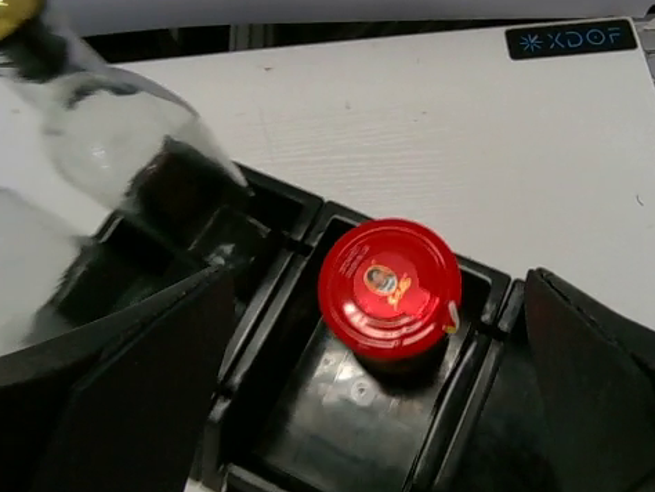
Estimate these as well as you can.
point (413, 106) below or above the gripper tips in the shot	above
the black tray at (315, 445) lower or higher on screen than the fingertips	lower
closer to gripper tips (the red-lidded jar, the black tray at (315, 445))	red-lidded jar
